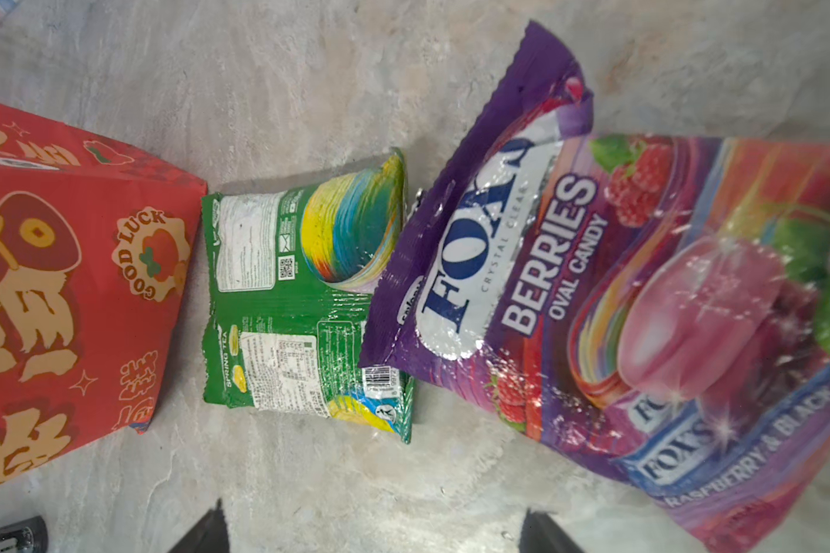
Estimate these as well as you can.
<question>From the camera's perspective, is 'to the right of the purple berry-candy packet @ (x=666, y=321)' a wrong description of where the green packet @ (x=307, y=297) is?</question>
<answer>Yes</answer>
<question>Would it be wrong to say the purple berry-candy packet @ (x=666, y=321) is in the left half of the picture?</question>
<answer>Yes</answer>
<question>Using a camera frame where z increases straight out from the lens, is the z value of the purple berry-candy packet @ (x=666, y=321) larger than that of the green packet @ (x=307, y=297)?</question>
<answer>No</answer>
